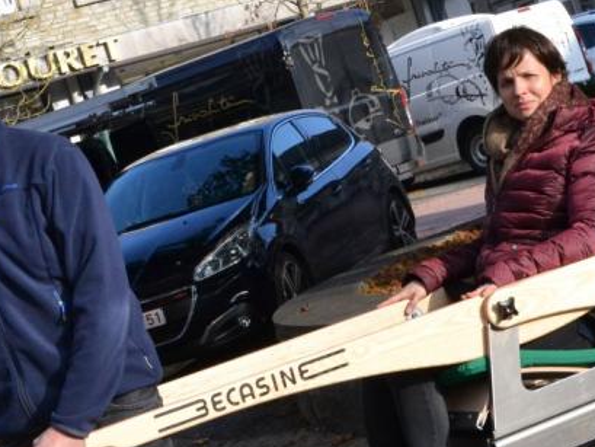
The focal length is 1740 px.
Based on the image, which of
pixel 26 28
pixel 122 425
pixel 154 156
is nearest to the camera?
pixel 122 425

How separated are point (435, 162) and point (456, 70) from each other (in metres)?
1.57

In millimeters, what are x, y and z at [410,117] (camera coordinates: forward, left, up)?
(25900, -1695, 1588)

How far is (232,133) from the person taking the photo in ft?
46.1

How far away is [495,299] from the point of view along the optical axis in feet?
14.9

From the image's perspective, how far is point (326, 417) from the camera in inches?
356

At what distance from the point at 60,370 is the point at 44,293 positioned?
0.59 ft

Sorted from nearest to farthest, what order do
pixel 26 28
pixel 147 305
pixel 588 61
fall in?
pixel 147 305, pixel 588 61, pixel 26 28

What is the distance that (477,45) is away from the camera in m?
25.7

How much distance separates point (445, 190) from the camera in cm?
2567

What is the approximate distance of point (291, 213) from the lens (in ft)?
43.0

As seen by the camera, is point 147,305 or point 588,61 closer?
point 147,305

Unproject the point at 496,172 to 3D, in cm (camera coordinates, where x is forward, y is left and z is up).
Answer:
(539, -62, 16)

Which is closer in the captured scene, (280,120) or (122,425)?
(122,425)

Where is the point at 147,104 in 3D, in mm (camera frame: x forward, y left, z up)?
(25617, 2182, 1748)

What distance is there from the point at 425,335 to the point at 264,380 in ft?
1.71

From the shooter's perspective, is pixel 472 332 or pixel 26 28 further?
pixel 26 28

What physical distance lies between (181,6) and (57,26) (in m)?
2.96

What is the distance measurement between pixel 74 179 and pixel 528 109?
5.72 feet

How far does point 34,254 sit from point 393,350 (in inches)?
38.4

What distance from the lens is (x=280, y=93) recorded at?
974 inches

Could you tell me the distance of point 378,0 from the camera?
139 feet

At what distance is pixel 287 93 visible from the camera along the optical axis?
24.6 metres
